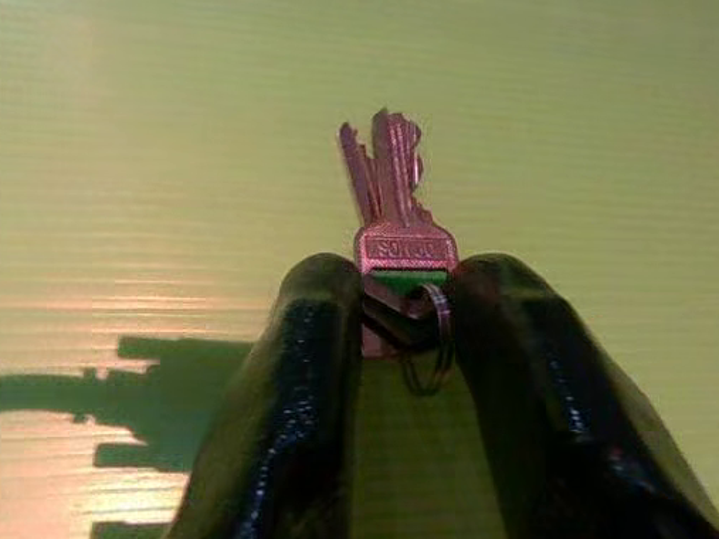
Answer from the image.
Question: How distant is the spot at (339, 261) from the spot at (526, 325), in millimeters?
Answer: I'd say 42mm.

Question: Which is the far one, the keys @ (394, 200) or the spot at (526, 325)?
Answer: The farther one is the keys @ (394, 200).

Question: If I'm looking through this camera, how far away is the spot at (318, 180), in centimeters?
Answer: 11.6cm.

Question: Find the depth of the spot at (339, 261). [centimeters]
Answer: Looks like 10.6cm.

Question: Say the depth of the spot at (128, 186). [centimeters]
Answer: Its depth is about 10.9cm.

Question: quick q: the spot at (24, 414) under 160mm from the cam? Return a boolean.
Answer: True

